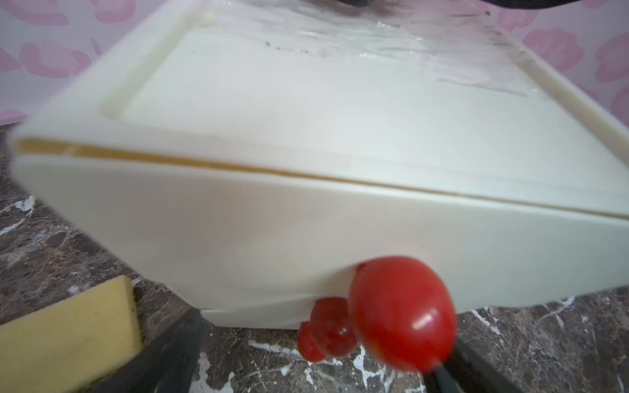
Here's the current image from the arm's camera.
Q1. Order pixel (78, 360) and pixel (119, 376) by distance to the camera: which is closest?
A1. Pixel (119, 376).

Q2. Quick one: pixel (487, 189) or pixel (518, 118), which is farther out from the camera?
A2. Pixel (518, 118).

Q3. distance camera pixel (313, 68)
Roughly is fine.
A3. 0.08 metres.

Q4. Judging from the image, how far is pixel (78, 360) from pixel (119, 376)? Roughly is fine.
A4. 0.19 metres.

